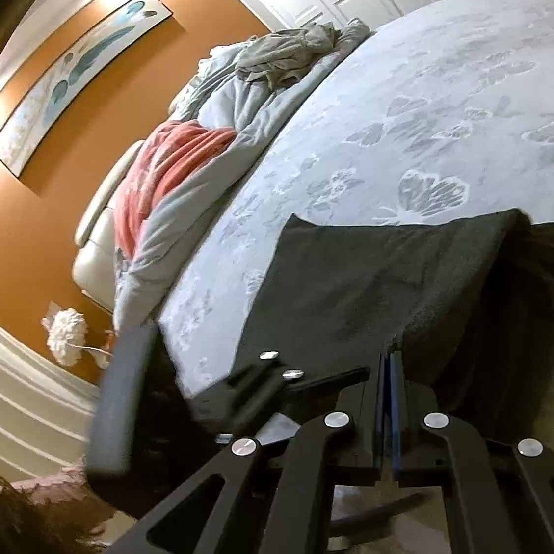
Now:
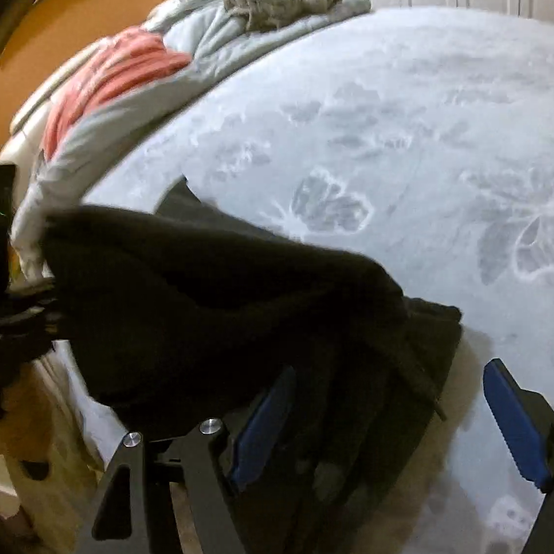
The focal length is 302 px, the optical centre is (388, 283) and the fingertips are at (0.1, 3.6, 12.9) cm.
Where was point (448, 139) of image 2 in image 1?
[499, 114]
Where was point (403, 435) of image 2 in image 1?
[548, 338]
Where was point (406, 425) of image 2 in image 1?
[548, 328]
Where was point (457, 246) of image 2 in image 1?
[540, 187]
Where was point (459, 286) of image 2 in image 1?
out of view
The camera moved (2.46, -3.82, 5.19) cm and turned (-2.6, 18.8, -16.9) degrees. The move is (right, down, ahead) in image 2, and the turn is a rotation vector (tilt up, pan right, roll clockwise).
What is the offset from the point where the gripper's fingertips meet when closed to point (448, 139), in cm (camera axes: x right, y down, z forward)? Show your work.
Match in image 1: (499, 114)
Lens distortion: too large to triangulate
Depth ~ 29.2 cm
Right of the camera ~ 6.4 cm
Down from the camera ~ -15.4 cm
From the fingertips = (right, down, depth) - fingertips = (6.4, -15.4, 29.2) - (0.1, 3.6, 12.9) = (6.3, -19.0, 16.3) cm
Would closing now pinch that exact spot? no
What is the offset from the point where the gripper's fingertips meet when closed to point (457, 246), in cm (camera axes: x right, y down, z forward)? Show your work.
Match in image 1: (540, 187)
Lens distortion: too large to triangulate
Depth ~ 21.3 cm
Right of the camera ~ 5.0 cm
Down from the camera ~ -2.7 cm
From the fingertips = (right, down, depth) - fingertips = (5.0, -2.7, 21.3) - (0.1, 3.6, 12.9) = (4.9, -6.3, 8.4) cm
Would closing now pinch that exact spot? no
